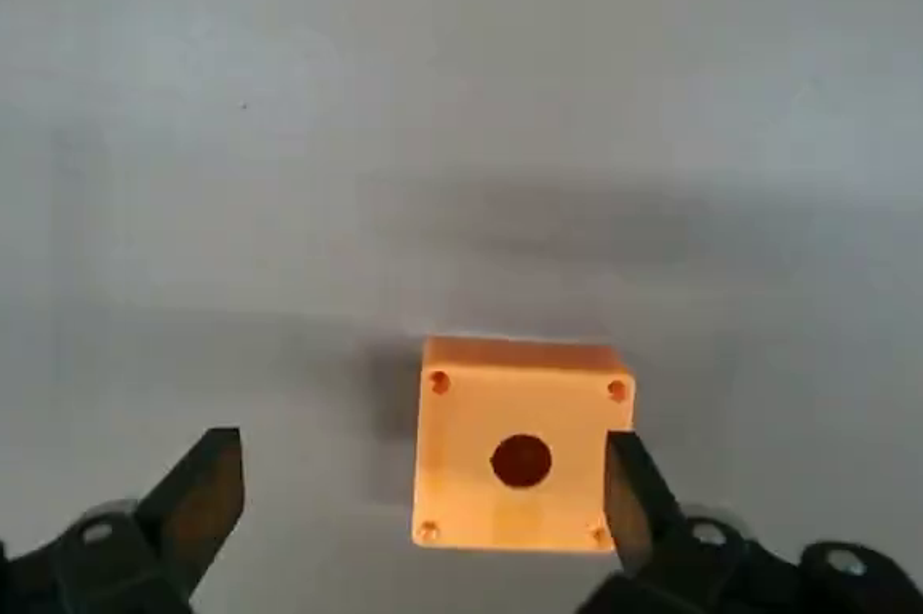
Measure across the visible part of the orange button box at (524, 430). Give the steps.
Physical size ≈ 7.5 cm
Endpoints: (518, 549), (530, 342)
Size in pixels = √((530 − 518)² + (549 − 342)²) = 207 px
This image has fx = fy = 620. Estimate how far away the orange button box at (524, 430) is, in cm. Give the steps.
Depth = focal length × physical size / size in pixels = 620 × 7.5 / 207 = 22.5 cm
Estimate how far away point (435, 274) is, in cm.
24.3
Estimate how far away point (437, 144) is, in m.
0.236
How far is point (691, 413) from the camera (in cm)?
25.6
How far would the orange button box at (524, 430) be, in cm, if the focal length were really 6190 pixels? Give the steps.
Depth = focal length × physical size / size in pixels = 6190 × 7.5 / 207 = 224.3 cm
